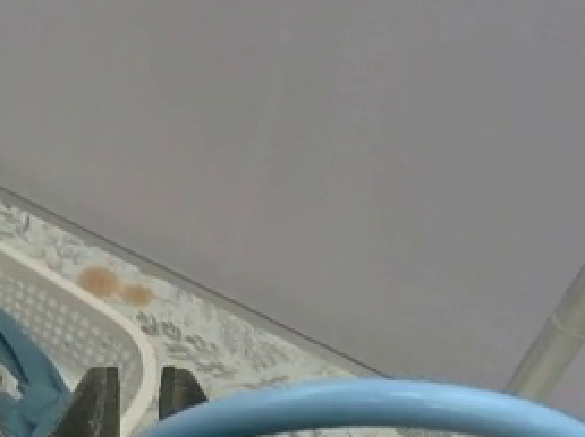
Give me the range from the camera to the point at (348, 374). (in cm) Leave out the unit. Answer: 81.8
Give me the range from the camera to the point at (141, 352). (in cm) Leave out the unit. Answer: 67.2
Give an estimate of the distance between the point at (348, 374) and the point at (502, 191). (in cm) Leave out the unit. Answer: 22.6
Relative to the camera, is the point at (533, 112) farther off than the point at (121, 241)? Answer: no
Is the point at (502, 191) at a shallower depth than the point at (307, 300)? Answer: yes
